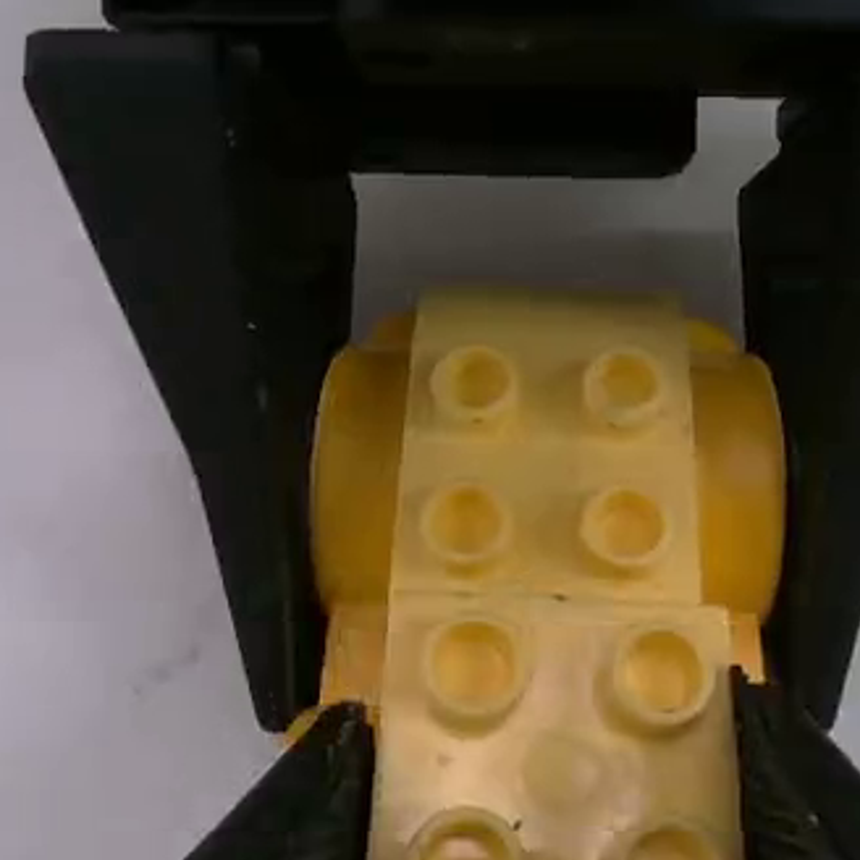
<question>Figure out the distance from the fingertips to the yellow assembly located at 557,609. Use cm. Reply in plain English.</question>
<answer>My estimate: 1.4 centimeters.</answer>
